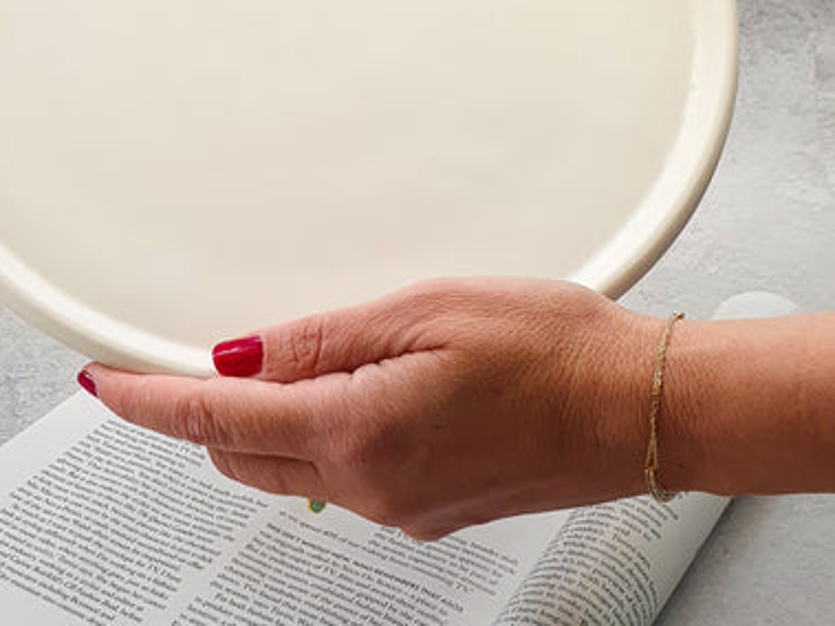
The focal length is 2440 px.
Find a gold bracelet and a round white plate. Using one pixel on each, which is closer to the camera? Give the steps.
Gold bracelet: pixel (655, 417), depth ≈ 76.1 cm
Round white plate: pixel (291, 18), depth ≈ 83.9 cm
Comparison: 76.1 < 83.9
Answer: gold bracelet
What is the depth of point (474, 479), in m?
0.768
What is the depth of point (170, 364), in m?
0.795
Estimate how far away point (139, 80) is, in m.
0.828
